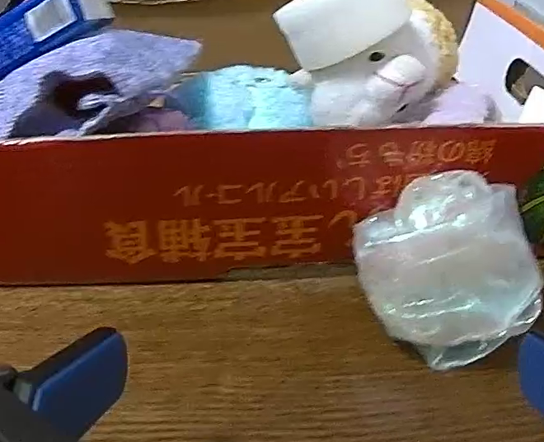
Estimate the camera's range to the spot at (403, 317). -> 20.7 centimeters.
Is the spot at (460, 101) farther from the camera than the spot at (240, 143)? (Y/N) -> Y.
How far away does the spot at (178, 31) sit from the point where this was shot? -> 41.5 centimeters.
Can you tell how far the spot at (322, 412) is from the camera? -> 20.2 centimeters.
